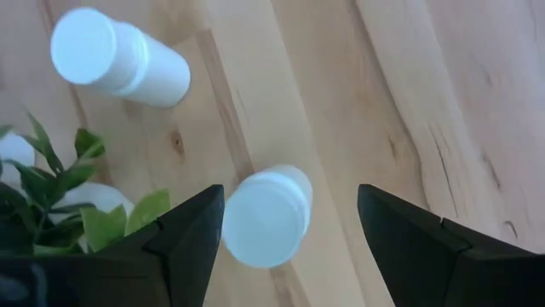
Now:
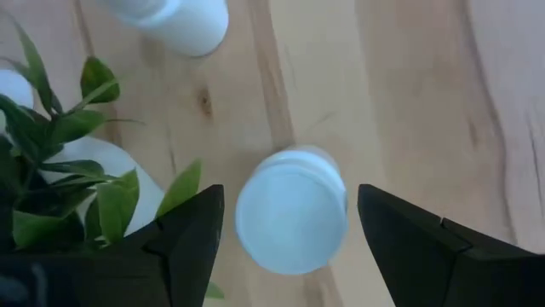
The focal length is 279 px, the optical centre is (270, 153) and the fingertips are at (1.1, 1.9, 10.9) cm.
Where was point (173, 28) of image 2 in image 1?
[145, 92]
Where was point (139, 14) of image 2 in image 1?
[118, 86]
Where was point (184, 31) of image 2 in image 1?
[155, 90]
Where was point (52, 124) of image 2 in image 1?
[56, 180]
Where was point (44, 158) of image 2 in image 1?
[52, 204]
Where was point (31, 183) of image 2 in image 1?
[43, 225]
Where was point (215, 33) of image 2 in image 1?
[180, 88]
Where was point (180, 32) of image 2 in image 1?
[152, 92]
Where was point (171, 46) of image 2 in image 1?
[146, 103]
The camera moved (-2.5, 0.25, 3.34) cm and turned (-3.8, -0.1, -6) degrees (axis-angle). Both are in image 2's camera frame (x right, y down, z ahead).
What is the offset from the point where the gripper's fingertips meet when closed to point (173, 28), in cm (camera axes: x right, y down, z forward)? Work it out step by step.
In image 1: (145, 92)
Lens distortion: small
Corrected for the turn = (145, 92) rotated by (3.8, 0.1, 6) degrees = (151, 59)
Parallax in y = 59 - 28 = 31 px
Pixels from centre = 59 - 153 = -94 px
Depth = (focal length * move down - pixels from centre * move ahead) / parallax = (279 * 0.25 - (-94) * 3.34) / 31 = (69.75 - (-313.96)) / 31 = 383.71 / 31 = 12.4 cm
Right of the camera = (x - centre x) * depth / focal length = (173 - 270) * 12.4 / 279 = -4.3 cm
Down from the camera = (y - centre y) * depth / focal length = (28 - 153) * 12.4 / 279 = -5.6 cm
From the fingertips = (right, down, depth) - fingertips = (-4.3, -5.6, 12.4) - (1.1, 1.9, 10.9) = (-5.4, -7.5, 1.5) cm
Would the fingertips close on that exact spot? no
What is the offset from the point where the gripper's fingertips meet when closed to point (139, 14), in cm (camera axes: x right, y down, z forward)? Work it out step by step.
In image 1: (118, 86)
Lens distortion: small
Corrected for the turn = (118, 86) rotated by (3.8, 0.1, 6) degrees = (125, 50)
Parallax in y = 50 - 14 = 36 px
Pixels from centre = 50 - 153 = -103 px
Depth = (focal length * move down - pixels from centre * move ahead) / parallax = (279 * 0.25 - (-103) * 3.34) / 36 = (69.75 - (-344.02)) / 36 = 413.77 / 36 = 11.5 cm
Right of the camera = (x - centre x) * depth / focal length = (139 - 270) * 11.5 / 279 = -5.4 cm
Down from the camera = (y - centre y) * depth / focal length = (14 - 153) * 11.5 / 279 = -5.7 cm
From the fingertips = (right, down, depth) - fingertips = (-5.4, -5.7, 11.5) - (1.1, 1.9, 10.9) = (-6.5, -7.6, 0.6) cm
Would the fingertips close on that exact spot? no
